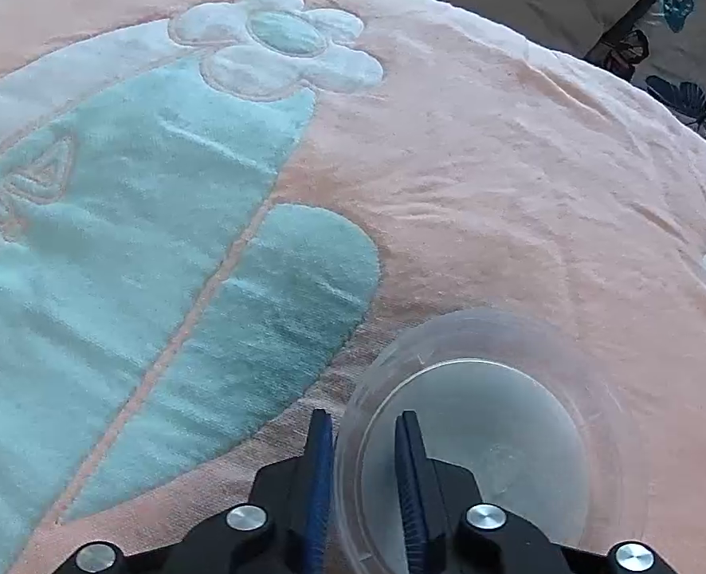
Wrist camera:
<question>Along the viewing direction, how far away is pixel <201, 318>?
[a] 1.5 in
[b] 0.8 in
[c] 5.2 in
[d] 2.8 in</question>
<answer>c</answer>
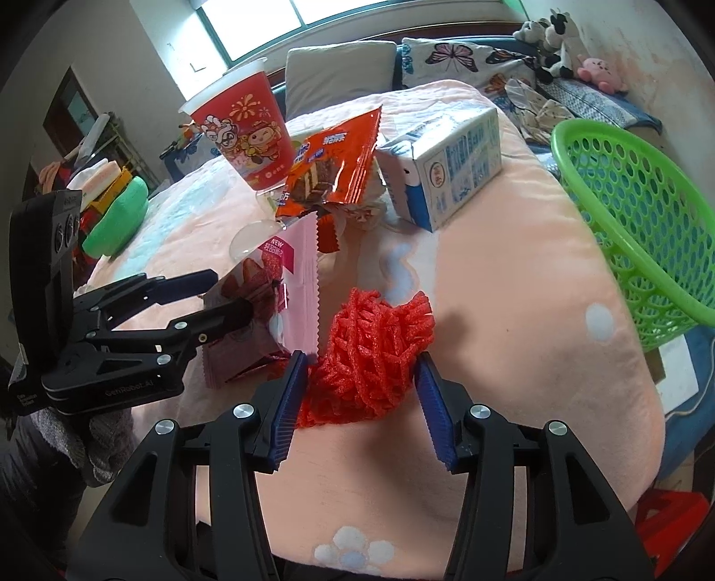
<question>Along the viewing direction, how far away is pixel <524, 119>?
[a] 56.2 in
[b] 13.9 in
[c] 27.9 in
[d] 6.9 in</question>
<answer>c</answer>
